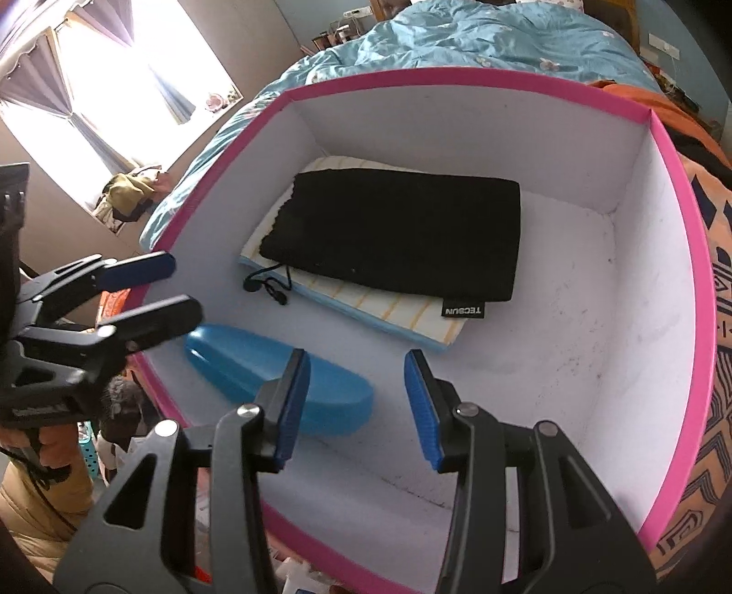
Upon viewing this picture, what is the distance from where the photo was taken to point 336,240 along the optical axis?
0.187m

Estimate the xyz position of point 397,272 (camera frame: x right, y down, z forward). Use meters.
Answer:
(0.025, -0.009, 0.165)

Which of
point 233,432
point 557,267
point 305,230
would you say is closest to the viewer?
point 233,432

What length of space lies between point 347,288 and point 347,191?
0.246 feet

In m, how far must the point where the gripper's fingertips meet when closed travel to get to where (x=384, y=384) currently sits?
0.045

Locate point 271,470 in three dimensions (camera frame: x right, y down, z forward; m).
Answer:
(-0.023, 0.050, 0.063)

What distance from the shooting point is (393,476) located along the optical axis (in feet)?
0.451

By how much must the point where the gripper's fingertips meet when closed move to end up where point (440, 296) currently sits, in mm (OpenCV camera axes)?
(46, -32, 23)

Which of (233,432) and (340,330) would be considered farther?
(340,330)

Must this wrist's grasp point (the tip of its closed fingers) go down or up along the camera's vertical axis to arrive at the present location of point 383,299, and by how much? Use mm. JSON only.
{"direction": "up", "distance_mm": 29}

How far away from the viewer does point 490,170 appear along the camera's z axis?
0.184m

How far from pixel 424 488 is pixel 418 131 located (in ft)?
0.787

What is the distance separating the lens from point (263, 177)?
0.711 ft

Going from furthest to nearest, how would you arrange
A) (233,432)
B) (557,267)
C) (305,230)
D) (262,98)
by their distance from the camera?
(262,98)
(305,230)
(557,267)
(233,432)

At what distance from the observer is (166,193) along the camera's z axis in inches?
59.60

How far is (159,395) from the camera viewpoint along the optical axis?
0.102 m

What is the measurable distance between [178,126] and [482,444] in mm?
2450

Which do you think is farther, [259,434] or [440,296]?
[440,296]

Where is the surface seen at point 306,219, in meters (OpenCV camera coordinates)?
(-0.036, -0.050, 0.200)

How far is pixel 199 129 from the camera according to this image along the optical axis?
1704 millimetres

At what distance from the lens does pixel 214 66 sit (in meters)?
1.468

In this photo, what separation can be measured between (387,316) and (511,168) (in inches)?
5.56

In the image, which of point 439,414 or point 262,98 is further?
point 262,98

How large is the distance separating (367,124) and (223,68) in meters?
2.292

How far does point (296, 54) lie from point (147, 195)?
178.6 centimetres

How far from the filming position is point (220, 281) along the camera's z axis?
0.693ft

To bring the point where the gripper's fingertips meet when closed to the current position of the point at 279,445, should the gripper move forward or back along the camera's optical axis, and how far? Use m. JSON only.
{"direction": "back", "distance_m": 0.063}
